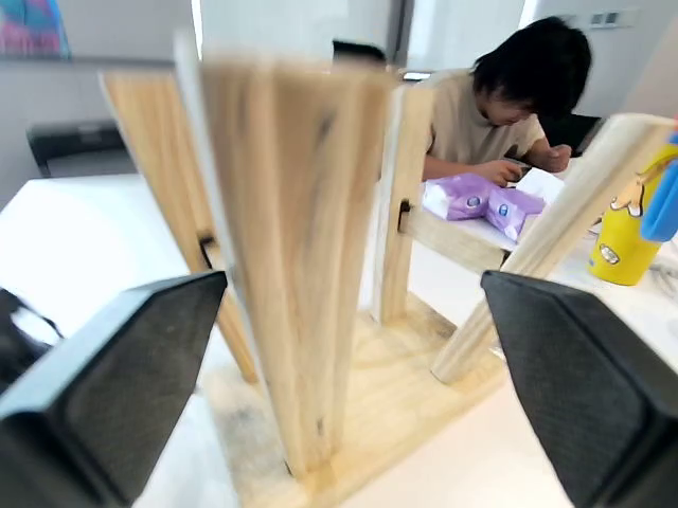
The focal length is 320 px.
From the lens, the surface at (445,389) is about 26.0 centimetres away.
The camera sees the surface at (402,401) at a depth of 24.9 centimetres.
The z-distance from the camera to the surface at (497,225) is 61.1 centimetres.
